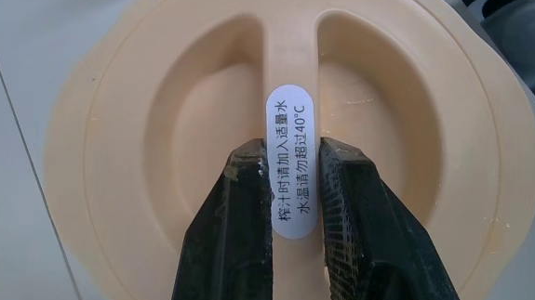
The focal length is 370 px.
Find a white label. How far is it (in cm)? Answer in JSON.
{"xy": [288, 109], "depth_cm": 10.0}
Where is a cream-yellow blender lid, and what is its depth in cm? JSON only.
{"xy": [255, 19], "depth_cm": 10.9}
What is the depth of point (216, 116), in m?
0.117
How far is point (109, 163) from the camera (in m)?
0.102
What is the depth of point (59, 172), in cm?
10.2
